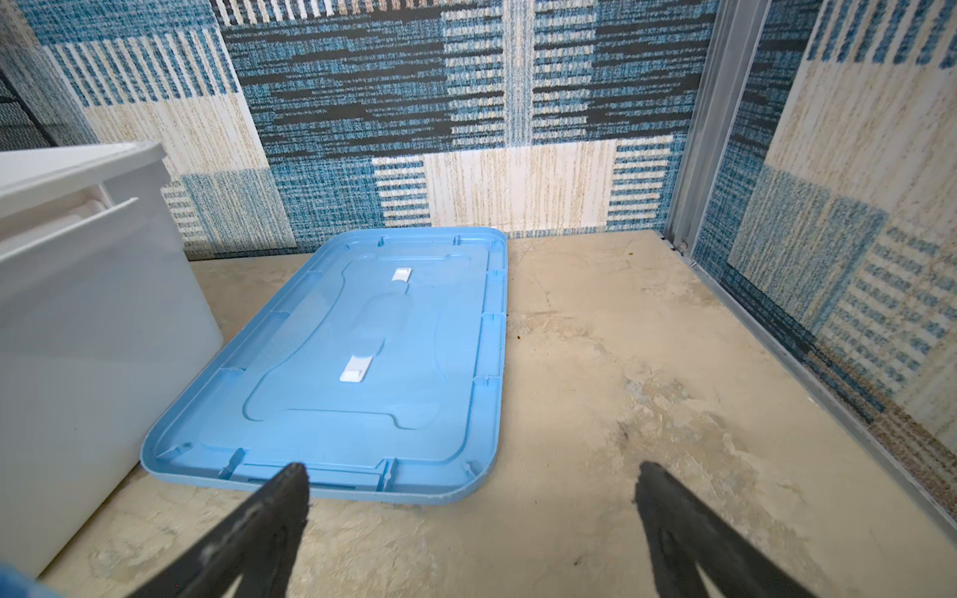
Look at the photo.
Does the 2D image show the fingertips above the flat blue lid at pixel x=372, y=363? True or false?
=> false
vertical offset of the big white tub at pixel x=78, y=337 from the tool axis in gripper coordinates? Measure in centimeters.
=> 2.2cm down
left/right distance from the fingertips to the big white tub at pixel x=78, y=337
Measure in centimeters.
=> 22.9cm left
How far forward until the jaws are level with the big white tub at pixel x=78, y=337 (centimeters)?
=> 10.6cm
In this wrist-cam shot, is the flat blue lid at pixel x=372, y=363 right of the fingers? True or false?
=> false
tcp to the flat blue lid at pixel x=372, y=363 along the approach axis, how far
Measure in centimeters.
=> 17.2cm
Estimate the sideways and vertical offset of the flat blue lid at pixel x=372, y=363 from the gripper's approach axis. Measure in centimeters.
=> 8.3cm left, 9.1cm down
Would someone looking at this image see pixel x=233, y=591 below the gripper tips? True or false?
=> true
